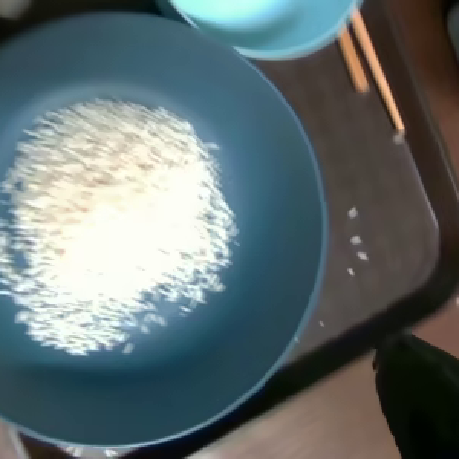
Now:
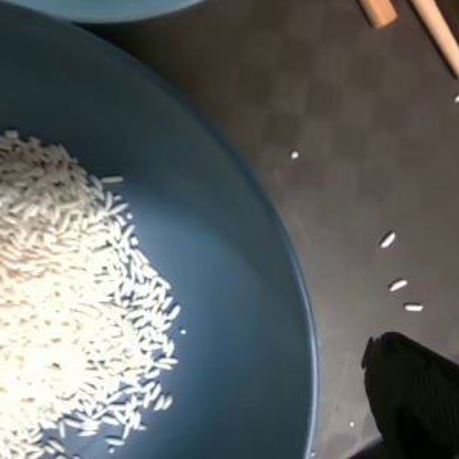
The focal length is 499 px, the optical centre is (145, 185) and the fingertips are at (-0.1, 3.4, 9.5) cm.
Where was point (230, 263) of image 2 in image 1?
[276, 199]
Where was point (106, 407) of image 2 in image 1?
[183, 284]
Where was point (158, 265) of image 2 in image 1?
[229, 201]
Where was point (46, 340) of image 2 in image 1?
[161, 233]
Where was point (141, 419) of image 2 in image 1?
[203, 296]
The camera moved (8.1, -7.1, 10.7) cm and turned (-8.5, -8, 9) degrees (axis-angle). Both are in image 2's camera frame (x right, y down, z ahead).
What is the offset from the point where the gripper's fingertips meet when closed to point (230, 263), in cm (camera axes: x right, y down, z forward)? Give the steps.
Same point in image 1: (276, 199)
Lens distortion: small
Corrected for the turn = (276, 199) rotated by (8.5, 8, -9) degrees = (350, 96)
Shift in y = 96 - 263 = -167 px
Pixels from centre = 96 - 185 = -89 px
Depth = (focal length * move down - pixels from centre * move ahead) / shift = (499 * (-7.1) - (-89) * 10.7) / (-167) = (-3542.9 - (-952.3)) / (-167) = -2590.6 / (-167) = 15.5 cm
Right of the camera = (x - centre x) * depth / focal length = (230 - 145) * 15.5 / 499 = 2.6 cm
Down from the camera = (y - centre y) * depth / focal length = (263 - 185) * 15.5 / 499 = 2.4 cm
Offset = (right, down, depth) - fingertips = (2.6, 2.4, 15.5) - (-0.1, 3.4, 9.5) = (2.7, -1.0, 6.0) cm
Between the fingers? no
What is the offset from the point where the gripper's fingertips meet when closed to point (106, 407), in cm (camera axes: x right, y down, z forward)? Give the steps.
Same point in image 1: (183, 284)
Lens distortion: small
Corrected for the turn = (183, 284) rotated by (8.5, 8, -9) degrees = (262, 198)
Shift in y = 198 - 407 = -209 px
Pixels from centre = 198 - 185 = 13 px
Depth = (focal length * move down - pixels from centre * move ahead) / shift = (499 * (-7.1) - 13 * 10.7) / (-209) = (-3542.9 - 139.1) / (-209) = -3682 / (-209) = 17.6 cm
Right of the camera = (x - centre x) * depth / focal length = (106 - 145) * 17.6 / 499 = -1.4 cm
Down from the camera = (y - centre y) * depth / focal length = (407 - 185) * 17.6 / 499 = 7.8 cm
Offset = (right, down, depth) - fingertips = (-1.4, 7.8, 17.6) - (-0.1, 3.4, 9.5) = (-1.3, 4.4, 8.1) cm
Between the fingers? no
